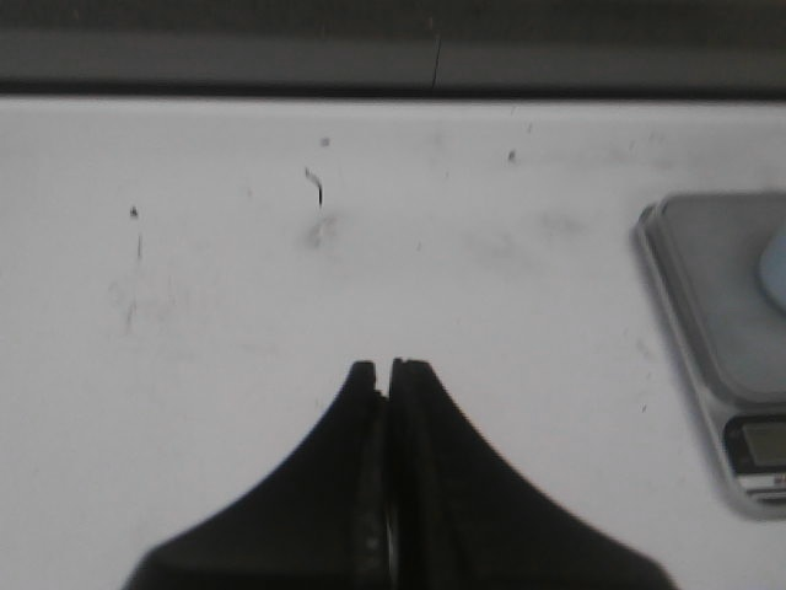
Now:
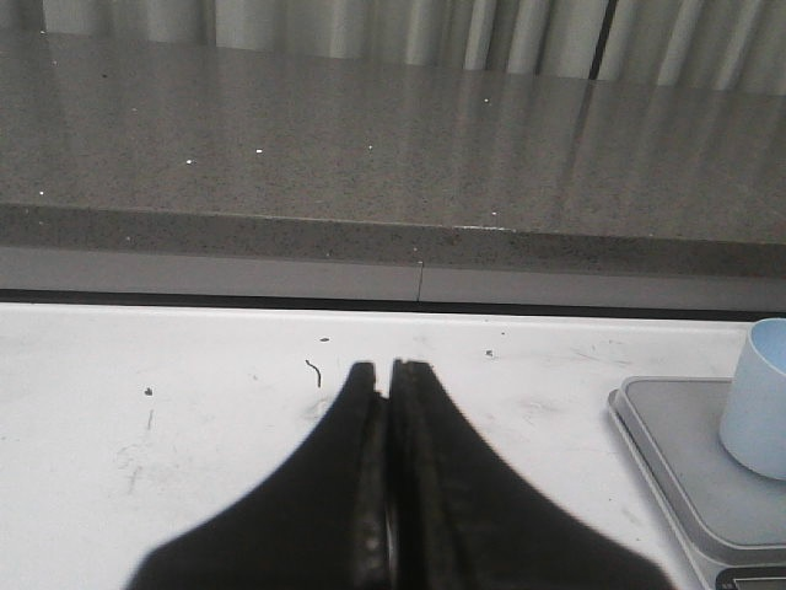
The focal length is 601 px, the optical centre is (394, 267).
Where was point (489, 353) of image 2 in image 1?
[512, 156]
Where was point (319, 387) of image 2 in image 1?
[321, 205]
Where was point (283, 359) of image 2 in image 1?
[278, 169]
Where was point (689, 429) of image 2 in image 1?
[727, 261]
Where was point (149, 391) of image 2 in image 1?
[134, 211]
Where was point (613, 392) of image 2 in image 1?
[648, 210]
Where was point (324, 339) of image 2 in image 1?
[325, 142]
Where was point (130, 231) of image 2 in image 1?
[75, 12]
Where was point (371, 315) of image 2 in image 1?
[377, 107]
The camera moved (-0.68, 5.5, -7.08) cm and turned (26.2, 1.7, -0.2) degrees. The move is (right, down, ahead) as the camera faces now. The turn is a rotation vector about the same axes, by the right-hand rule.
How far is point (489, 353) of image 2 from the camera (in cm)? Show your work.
Match in image 1: (512, 156)
Lens distortion: small
Corrected for the turn = (512, 156) rotated by (-26.2, -1.7, 0.2) degrees = (496, 437)
Disparity in y = 437 - 353 = 84 px
Pixels from centre = 437 - 267 = 170 px
Depth = (focal length * move down - pixels from centre * move ahead) / disparity = (601 * 5.5 - 170 * (-7.08)) / 84 = (3305.5 - (-1203.6)) / 84 = 4509.1 / 84 = 53.7 cm
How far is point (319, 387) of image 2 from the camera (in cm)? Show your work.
Match in image 1: (321, 205)
Lens distortion: small
Corrected for the turn = (321, 205) rotated by (-26.2, -1.7, 0.2) degrees = (297, 489)
Disparity in y = 489 - 387 = 102 px
Pixels from centre = 489 - 267 = 222 px
Depth = (focal length * move down - pixels from centre * move ahead) / disparity = (601 * 5.5 - 222 * (-7.08)) / 102 = (3305.5 - (-1571.76)) / 102 = 4877.26 / 102 = 47.8 cm
